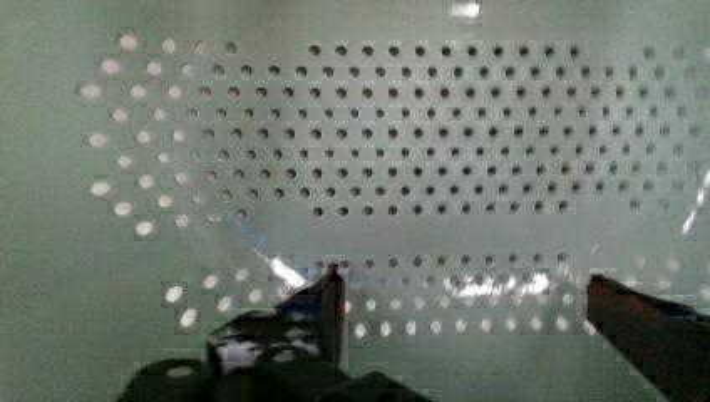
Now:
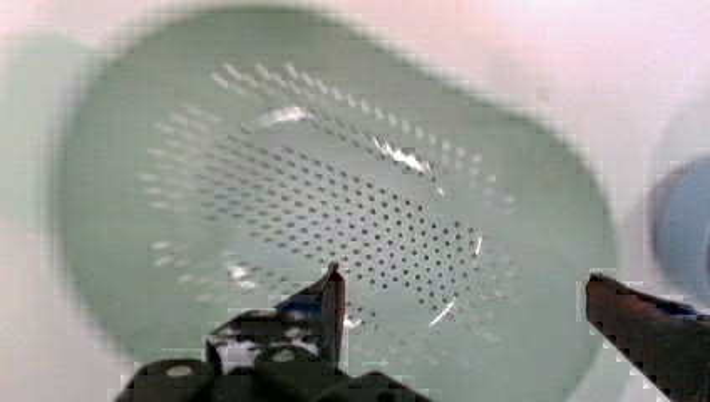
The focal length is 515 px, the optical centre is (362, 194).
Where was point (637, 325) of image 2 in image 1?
on the gripper
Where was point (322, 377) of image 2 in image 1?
on the gripper
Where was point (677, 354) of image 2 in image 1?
on the gripper
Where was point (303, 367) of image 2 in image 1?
on the gripper
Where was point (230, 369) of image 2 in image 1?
on the gripper
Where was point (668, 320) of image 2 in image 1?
on the gripper
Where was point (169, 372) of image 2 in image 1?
on the gripper
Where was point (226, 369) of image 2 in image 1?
on the gripper
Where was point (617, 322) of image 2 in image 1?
on the gripper
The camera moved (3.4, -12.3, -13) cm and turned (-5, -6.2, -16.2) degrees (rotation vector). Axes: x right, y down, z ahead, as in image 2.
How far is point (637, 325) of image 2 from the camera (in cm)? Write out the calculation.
Same point in image 1: it moves with the camera, so can't triangulate
Estimated depth ≈ 14.1 cm
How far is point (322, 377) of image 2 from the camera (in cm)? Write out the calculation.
Same point in image 1: it moves with the camera, so can't triangulate
Estimated depth ≈ 9.6 cm
